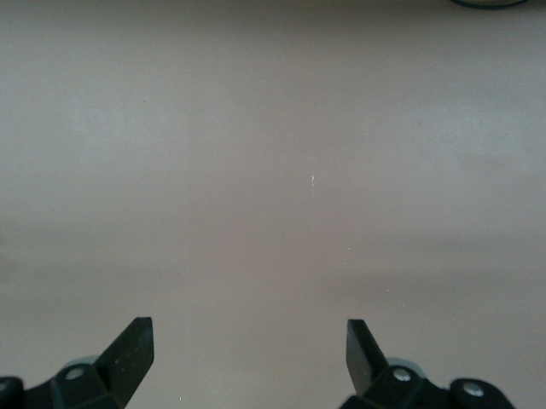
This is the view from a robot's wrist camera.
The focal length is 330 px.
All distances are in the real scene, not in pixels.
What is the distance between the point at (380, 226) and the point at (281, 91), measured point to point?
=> 27.9 cm
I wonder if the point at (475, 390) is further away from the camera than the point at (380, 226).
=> no
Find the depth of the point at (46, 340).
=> 59.5 cm
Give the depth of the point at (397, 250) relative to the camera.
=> 56.8 cm
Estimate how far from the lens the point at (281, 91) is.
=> 53.9 cm
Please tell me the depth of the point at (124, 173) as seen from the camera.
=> 55.9 cm
